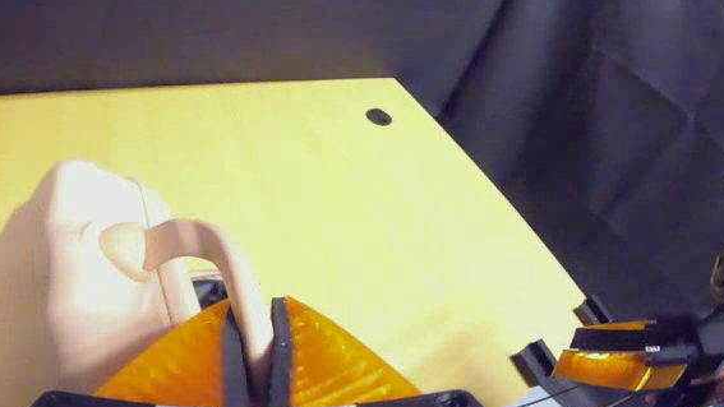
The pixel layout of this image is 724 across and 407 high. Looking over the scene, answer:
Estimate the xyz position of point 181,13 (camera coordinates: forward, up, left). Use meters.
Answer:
(0.502, 0.319, 0.262)

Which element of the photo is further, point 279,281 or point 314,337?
point 279,281

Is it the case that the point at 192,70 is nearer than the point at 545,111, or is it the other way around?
the point at 192,70

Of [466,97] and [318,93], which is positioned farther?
[466,97]

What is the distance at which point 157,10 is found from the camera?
0.477m

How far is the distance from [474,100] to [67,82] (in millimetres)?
979

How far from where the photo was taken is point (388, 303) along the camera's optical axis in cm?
53.8

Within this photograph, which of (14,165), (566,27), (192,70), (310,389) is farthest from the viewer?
(566,27)

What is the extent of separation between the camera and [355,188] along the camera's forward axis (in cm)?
66.3

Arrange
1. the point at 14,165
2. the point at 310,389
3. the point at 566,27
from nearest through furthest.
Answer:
the point at 310,389
the point at 14,165
the point at 566,27

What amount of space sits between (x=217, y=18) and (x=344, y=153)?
33.7cm

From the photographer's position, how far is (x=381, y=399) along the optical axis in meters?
0.088

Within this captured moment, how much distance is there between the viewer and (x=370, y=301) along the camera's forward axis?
529 mm

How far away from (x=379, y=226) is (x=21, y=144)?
577 mm

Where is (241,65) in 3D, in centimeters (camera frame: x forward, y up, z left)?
(65.5, 27.4, 20.7)

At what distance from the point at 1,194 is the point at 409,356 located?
594mm

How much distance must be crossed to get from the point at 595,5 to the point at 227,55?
35.69 inches

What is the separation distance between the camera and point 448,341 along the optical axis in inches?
20.64

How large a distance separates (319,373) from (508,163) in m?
1.179

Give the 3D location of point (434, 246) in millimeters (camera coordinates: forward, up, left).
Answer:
(634, -79, -115)

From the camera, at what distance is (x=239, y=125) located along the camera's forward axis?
66.0 centimetres

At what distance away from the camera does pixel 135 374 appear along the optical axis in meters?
0.086

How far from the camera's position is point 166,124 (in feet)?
1.961
